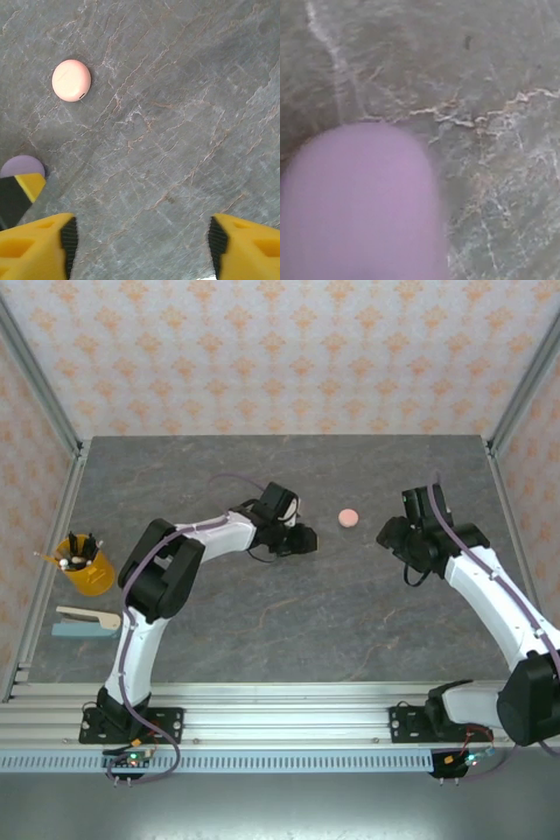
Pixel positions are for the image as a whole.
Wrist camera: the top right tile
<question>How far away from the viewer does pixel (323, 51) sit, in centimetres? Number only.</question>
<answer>8.9</answer>
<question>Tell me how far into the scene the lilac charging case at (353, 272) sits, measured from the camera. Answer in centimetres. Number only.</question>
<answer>6.1</answer>
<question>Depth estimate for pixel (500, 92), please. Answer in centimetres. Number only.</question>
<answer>11.6</answer>
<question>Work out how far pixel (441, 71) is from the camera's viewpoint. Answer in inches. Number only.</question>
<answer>4.2</answer>
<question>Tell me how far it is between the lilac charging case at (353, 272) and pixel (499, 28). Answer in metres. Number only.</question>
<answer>0.070</answer>
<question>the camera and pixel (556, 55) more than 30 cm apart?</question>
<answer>no</answer>
